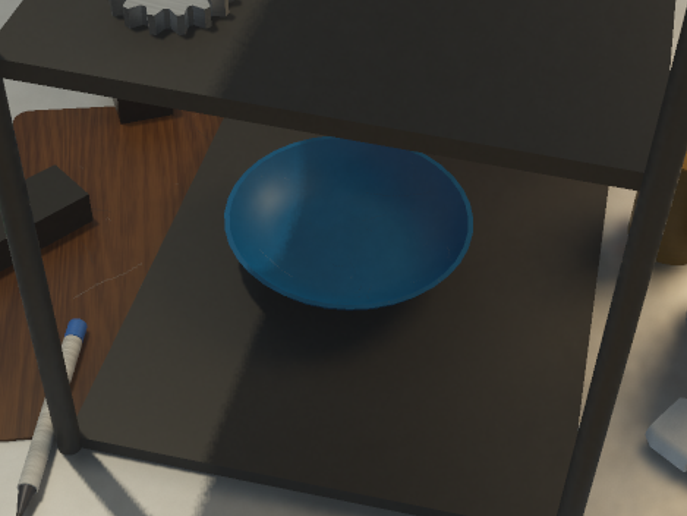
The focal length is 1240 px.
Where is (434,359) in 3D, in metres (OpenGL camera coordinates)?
(0.051, -0.057, -0.693)

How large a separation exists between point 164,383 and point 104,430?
0.041 metres

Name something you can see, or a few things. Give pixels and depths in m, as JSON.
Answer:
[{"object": "bowl", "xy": [347, 223], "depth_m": 0.761}]

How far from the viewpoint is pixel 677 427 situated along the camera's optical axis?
0.659 meters

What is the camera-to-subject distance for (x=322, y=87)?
18.56 inches

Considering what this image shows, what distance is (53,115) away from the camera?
84.4 centimetres

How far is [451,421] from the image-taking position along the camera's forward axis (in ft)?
2.179

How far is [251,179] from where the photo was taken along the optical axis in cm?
75.7

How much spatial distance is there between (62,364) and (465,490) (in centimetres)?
21.0

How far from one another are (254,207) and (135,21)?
26.9 centimetres

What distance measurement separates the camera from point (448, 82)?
47.5 cm

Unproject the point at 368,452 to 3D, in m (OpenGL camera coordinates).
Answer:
(0.013, -0.101, -0.650)

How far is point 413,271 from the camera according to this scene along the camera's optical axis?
0.731 metres

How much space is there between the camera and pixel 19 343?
70.6cm
